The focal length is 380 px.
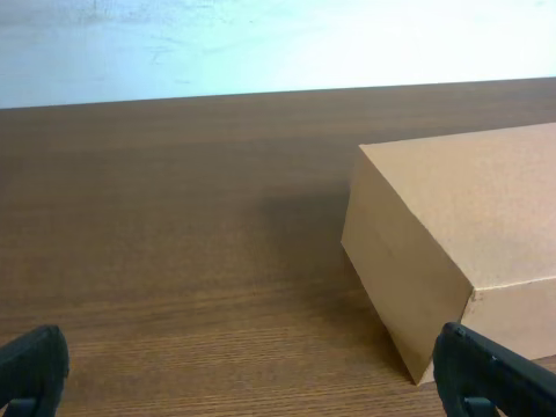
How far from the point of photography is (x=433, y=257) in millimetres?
206

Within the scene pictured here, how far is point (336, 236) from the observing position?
0.349 m

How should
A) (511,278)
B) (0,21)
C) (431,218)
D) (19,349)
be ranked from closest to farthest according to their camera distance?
(19,349)
(511,278)
(431,218)
(0,21)

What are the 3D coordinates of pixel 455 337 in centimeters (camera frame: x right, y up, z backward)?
(4.1, -3.0, -8.9)

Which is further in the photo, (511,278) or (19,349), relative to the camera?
(511,278)

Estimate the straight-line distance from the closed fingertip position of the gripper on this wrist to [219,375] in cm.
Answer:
16.9

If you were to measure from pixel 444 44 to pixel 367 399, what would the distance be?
1.856 feet

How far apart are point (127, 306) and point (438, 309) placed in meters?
0.216

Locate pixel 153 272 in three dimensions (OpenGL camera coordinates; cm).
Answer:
(-10.4, -5.4, -30.9)

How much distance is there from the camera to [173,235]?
13.56 inches

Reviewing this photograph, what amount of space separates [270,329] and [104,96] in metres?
0.490

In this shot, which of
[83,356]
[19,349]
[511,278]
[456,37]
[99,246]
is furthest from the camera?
[456,37]

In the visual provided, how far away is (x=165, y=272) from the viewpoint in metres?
0.309

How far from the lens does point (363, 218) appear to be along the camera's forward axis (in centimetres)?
29.1

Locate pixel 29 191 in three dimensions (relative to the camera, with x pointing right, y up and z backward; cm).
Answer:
(-27.3, 1.8, -39.4)

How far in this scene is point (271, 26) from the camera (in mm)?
551

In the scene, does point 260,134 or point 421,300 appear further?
point 260,134

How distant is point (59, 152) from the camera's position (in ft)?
1.502

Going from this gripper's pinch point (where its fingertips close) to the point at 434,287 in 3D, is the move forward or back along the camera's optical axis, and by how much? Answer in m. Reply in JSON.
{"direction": "forward", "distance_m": 0.113}

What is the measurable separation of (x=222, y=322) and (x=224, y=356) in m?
0.027

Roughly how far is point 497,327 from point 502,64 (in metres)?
0.586

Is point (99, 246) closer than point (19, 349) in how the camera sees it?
No

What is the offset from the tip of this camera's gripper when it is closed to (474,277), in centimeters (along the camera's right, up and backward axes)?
(10.0, 0.1, -8.9)

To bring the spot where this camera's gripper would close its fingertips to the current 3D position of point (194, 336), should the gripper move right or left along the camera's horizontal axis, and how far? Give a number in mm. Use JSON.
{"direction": "left", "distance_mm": 53}

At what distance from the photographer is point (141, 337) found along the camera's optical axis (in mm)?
263

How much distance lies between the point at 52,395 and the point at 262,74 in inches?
22.52

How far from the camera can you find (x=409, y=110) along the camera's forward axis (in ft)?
1.839
